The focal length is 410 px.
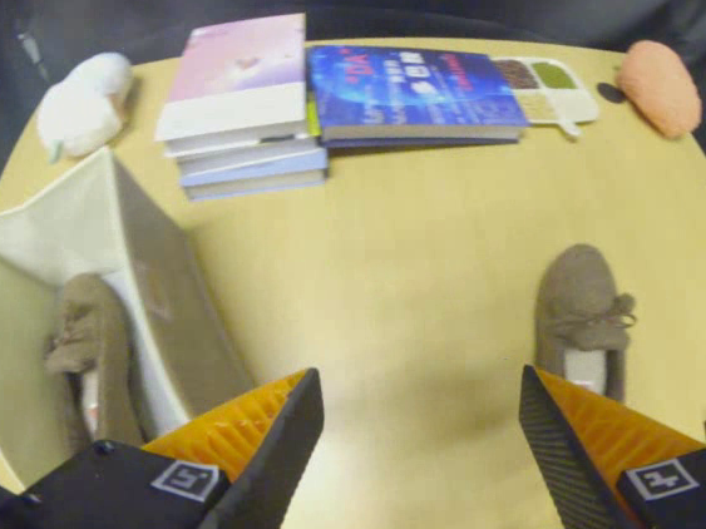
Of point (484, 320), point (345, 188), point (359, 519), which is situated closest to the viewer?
point (359, 519)

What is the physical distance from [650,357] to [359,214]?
1.201ft

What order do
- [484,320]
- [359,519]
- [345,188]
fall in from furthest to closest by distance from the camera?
1. [345,188]
2. [484,320]
3. [359,519]

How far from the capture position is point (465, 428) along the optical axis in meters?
0.33

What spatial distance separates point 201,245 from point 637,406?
498mm

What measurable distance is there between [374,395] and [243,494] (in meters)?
0.29

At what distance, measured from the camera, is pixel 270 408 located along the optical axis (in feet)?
0.40

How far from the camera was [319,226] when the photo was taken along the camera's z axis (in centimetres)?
43.9

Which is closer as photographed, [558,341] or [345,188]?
[558,341]

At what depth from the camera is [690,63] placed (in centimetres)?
63.9

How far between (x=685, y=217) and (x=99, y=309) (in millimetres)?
705

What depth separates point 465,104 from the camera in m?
0.45

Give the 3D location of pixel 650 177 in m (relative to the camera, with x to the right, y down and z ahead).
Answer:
(0.410, -0.134, 0.452)

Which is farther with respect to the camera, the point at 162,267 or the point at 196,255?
the point at 196,255

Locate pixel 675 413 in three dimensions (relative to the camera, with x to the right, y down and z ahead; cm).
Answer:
(32.5, 19.7, 31.0)

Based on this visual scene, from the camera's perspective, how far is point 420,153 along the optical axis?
1.577 feet

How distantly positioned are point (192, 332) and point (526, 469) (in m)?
0.31

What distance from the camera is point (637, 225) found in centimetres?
41.7

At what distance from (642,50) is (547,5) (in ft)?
0.85

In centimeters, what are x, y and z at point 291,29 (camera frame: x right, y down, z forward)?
(-10.1, -35.7, 47.0)

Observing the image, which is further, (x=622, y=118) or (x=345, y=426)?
(x=622, y=118)

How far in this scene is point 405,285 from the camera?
0.40m

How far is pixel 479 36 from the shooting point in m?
0.70
